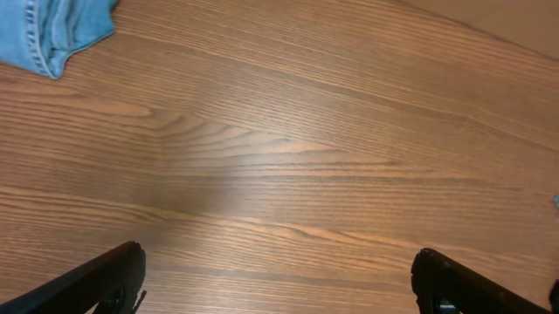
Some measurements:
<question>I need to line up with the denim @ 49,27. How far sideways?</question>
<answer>Left 25 cm</answer>
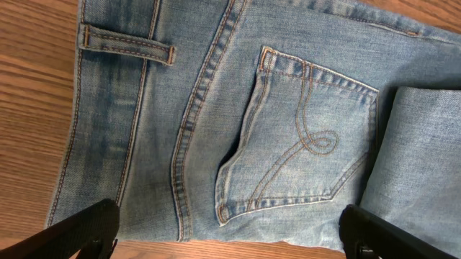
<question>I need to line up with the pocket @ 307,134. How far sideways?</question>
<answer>Right 7 cm</answer>
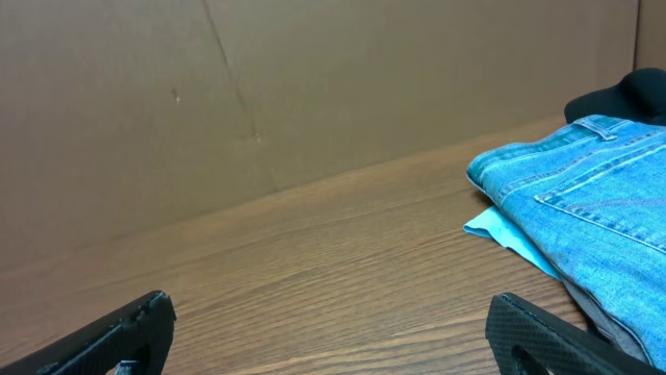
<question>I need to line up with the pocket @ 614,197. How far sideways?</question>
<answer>Right 25 cm</answer>
